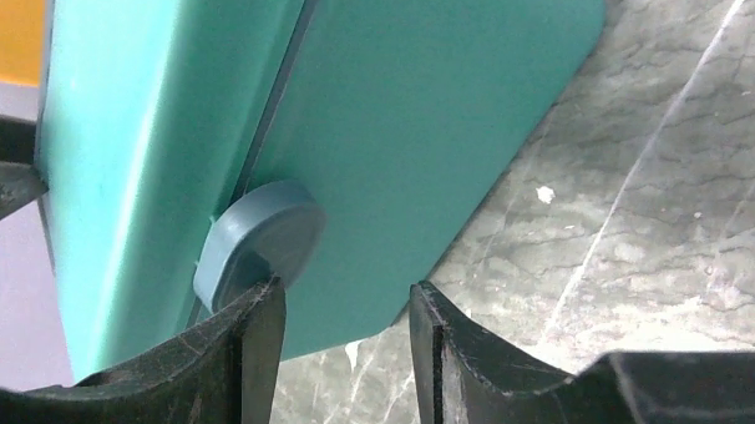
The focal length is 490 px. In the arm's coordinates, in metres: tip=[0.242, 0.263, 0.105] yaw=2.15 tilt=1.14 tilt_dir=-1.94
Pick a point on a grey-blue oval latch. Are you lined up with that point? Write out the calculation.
Grey-blue oval latch: pixel (265, 236)
Going straight down, the gripper lands at: (531, 263)
Offset right in the image ≈ -0.004 m
Offset up in the image ≈ 0.016 m
Image right, in the arm's axes = (cos(yaw), sin(yaw)) = (cos(2.15), sin(2.15)) = (-0.547, 0.837)
Image up, in the arm's axes = (-sin(yaw), cos(yaw)) = (-0.837, -0.547)
Move = offset right × image right + offset up × image up = -0.004 × (-0.547, 0.837) + 0.016 × (-0.837, -0.547) = (-0.011, -0.012) m
Goal = tip + move = (0.242, 0.263) + (-0.011, -0.012) = (0.231, 0.251) m
Length of the move = √((-0.011)² + (-0.012)²) = 0.016 m
Lined up (within 0.02 m)? 0.016 < 0.02, so yes
